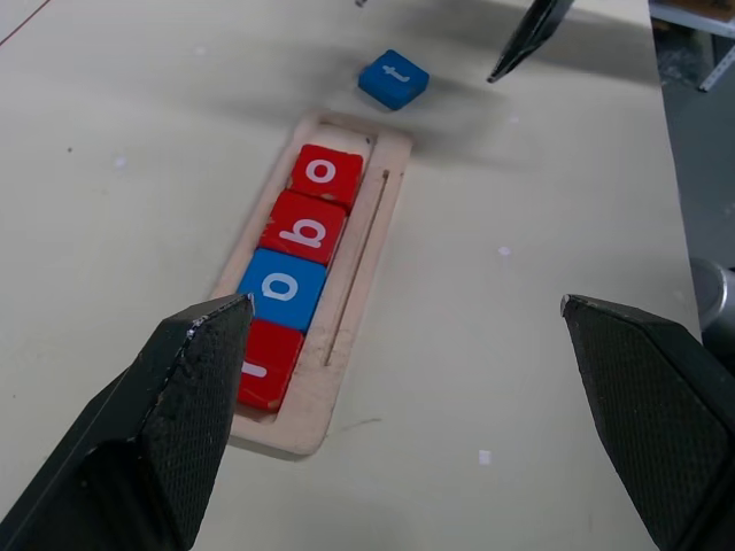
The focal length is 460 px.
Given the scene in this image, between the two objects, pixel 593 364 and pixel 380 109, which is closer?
pixel 593 364

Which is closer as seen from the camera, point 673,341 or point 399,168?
point 673,341

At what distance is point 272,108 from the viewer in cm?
23.3

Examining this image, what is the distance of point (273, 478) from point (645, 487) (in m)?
0.115

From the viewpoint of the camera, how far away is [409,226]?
210mm

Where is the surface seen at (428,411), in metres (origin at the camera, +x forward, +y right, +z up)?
(0.169, 0.023, -0.050)

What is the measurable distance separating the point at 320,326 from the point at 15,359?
0.355 ft

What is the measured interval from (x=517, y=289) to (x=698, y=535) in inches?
5.59

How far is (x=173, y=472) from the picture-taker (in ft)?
0.210

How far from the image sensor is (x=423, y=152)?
0.233 m

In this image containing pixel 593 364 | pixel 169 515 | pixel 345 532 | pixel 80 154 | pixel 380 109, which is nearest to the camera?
pixel 169 515

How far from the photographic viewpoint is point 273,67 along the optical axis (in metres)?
0.247

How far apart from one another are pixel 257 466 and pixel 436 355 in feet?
0.255

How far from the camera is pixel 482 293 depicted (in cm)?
19.7

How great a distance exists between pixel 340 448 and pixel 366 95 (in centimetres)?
18.3

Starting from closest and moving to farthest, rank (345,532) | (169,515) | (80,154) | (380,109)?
(169,515) → (345,532) → (80,154) → (380,109)

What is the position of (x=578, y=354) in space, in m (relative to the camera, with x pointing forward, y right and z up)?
(0.096, 0.045, -0.016)

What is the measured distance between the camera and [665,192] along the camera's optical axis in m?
0.241

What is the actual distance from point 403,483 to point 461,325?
0.066 metres

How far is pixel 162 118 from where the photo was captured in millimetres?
219

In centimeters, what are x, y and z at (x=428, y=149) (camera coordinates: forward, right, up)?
(23.4, 3.1, 6.6)

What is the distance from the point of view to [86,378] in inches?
6.24

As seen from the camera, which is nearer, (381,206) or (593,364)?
(593,364)
